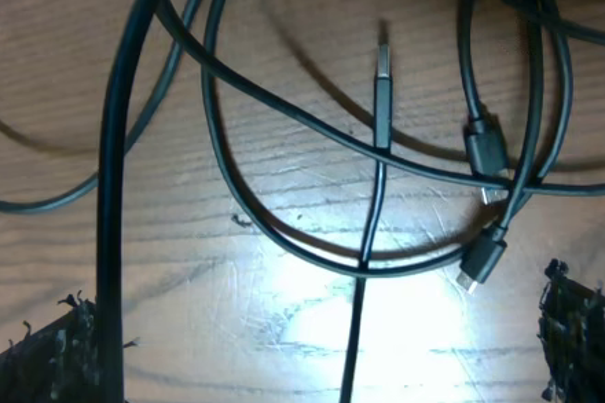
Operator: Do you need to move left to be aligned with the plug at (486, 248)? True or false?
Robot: false
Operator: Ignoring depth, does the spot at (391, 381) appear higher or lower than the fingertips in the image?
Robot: lower
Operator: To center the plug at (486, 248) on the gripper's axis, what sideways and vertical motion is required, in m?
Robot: right: 0.070 m / down: 0.033 m
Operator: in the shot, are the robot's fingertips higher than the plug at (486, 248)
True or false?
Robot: false
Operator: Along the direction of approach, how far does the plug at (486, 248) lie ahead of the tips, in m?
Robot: 0.079 m
